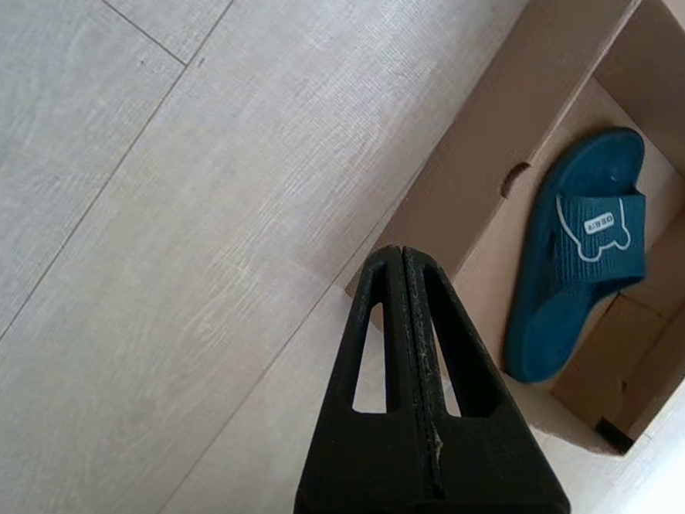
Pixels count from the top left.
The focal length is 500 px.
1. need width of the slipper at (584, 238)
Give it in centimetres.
~12.1 cm
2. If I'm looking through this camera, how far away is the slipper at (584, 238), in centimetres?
~48.0 cm
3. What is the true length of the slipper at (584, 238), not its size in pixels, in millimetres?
~250 mm
